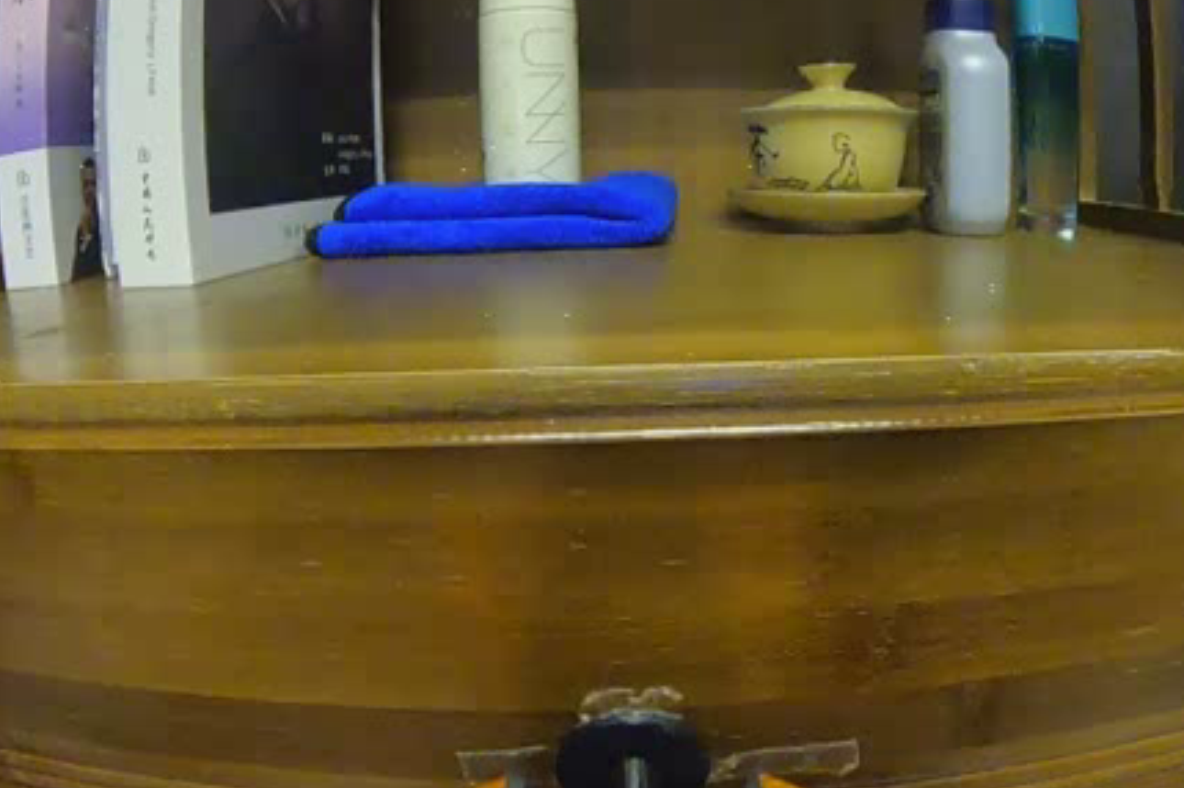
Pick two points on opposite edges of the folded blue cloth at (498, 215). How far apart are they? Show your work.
Real size ~ 13.6 cm
Edge pixels: (322, 223), (674, 209)
Size in pixels = sqrt((674 - 322)**2 + (223 - 209)**2) = 352 px
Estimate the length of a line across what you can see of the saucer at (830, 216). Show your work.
Real size ~ 7.8 cm
Edge pixels: (730, 203), (912, 209)
Size in pixels = sqrt((912 - 730)**2 + (209 - 203)**2) = 182 px
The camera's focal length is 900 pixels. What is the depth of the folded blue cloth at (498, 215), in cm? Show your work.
Depth = focal length * real size / size in pixels = 900 * 13.6 / 352 = 34.8 cm
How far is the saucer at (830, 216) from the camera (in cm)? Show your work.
Depth = focal length * real size / size in pixels = 900 * 7.8 / 182 = 38.6 cm
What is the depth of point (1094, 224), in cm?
43.4
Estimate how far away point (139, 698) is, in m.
0.140
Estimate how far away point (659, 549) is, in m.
0.136
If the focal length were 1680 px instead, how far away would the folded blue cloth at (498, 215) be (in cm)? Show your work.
Depth = focal length * real size / size in pixels = 1680 * 13.6 / 352 = 64.9 cm
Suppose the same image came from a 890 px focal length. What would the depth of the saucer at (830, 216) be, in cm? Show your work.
Depth = focal length * real size / size in pixels = 890 * 7.8 / 182 = 38.1 cm
